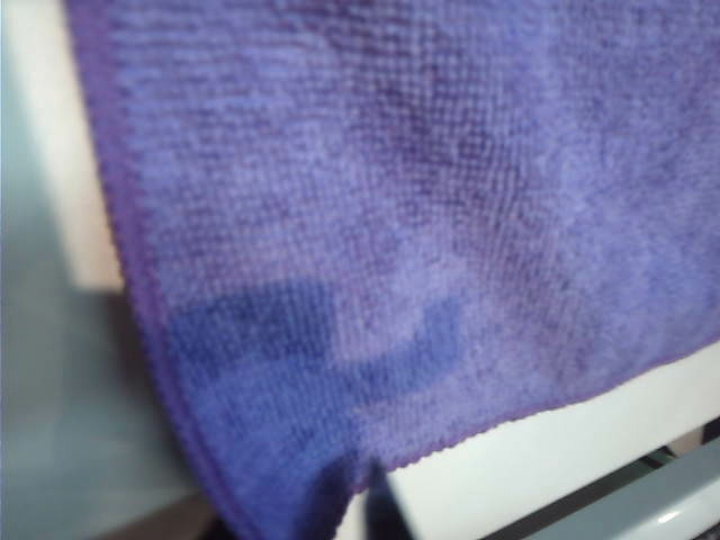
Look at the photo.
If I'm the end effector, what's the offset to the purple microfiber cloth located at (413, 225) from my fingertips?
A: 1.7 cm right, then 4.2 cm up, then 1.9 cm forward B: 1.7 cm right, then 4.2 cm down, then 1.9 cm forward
A
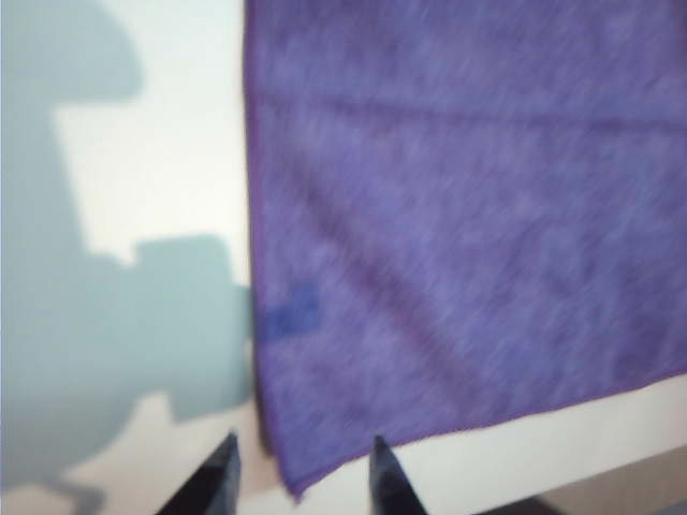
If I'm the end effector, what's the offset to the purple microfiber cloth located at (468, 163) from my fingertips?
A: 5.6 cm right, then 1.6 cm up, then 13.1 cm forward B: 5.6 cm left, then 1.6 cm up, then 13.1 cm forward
A
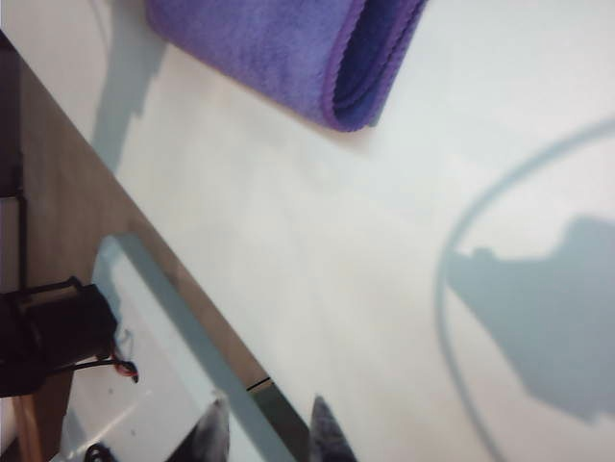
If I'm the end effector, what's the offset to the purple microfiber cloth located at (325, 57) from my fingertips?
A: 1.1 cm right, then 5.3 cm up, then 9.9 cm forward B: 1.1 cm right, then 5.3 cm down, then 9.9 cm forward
A
